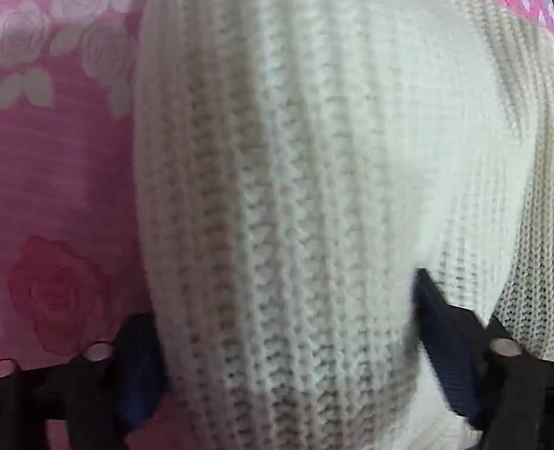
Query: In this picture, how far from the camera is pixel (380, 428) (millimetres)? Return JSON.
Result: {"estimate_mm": 90}
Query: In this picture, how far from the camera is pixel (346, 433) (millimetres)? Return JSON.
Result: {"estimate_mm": 86}
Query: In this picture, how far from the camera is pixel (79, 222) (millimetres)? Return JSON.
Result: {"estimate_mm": 105}
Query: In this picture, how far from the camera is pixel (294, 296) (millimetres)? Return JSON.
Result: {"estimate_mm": 79}
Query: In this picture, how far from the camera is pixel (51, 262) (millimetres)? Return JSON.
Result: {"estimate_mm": 101}
